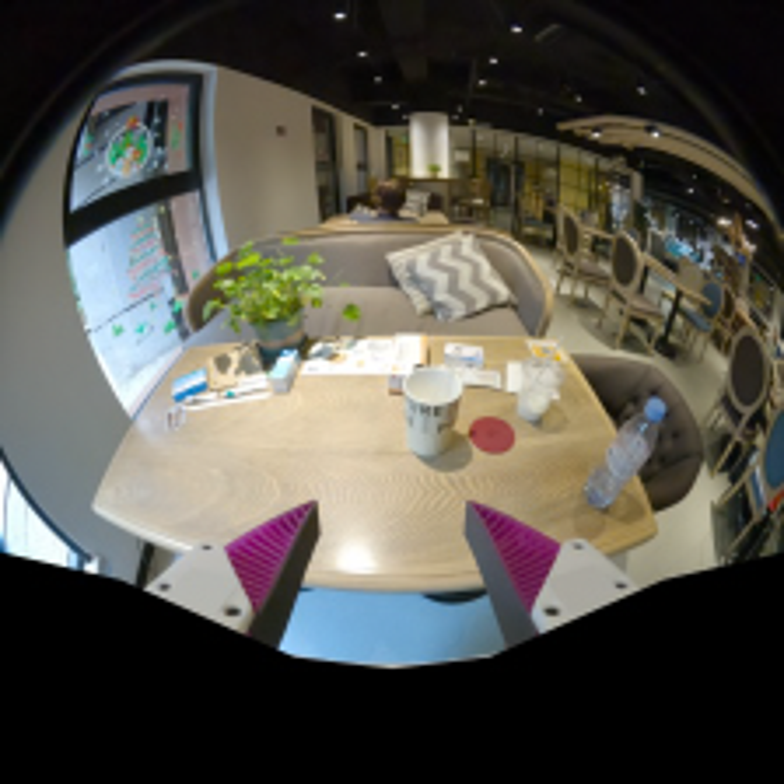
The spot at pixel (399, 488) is 0.0 in above the table.
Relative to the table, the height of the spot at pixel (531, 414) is 0.6 in.
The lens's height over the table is 16.9 in.
